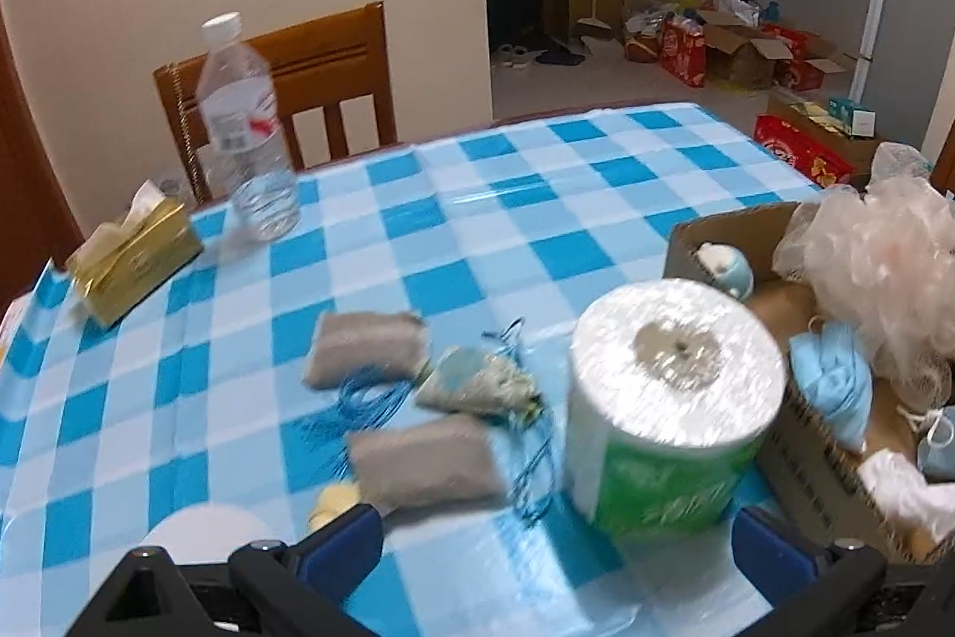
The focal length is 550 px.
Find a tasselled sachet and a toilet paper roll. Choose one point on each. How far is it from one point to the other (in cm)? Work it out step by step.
Tasselled sachet: pixel (476, 383), depth ≈ 33.1 cm
Toilet paper roll: pixel (672, 401), depth ≈ 22.5 cm
Offset in the image plane ≈ 9.7 cm
Depth offset = 33.1 − 22.5 = 10.6 cm
Straight-line distance = √(offset in the image plane² + depth offset²) = √(9.7² + 10.6²) = 14.4 cm
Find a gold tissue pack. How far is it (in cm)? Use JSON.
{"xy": [135, 260], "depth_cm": 39.8}
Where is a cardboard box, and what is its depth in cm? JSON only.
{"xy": [824, 475], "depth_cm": 24.9}
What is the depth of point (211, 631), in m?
0.061
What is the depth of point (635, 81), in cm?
282.6
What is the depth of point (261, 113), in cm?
38.4
